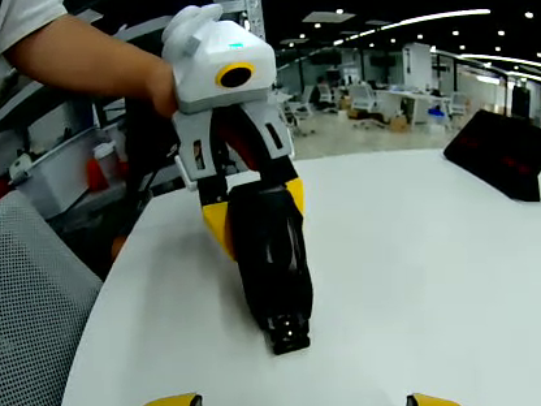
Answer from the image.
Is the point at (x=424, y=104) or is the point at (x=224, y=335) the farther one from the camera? The point at (x=424, y=104)
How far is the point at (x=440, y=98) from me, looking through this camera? About 140.2 inches
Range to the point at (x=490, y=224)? About 9.6 inches
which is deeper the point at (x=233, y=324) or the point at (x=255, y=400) The point at (x=233, y=324)
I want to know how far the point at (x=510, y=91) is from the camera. About 144.9 inches
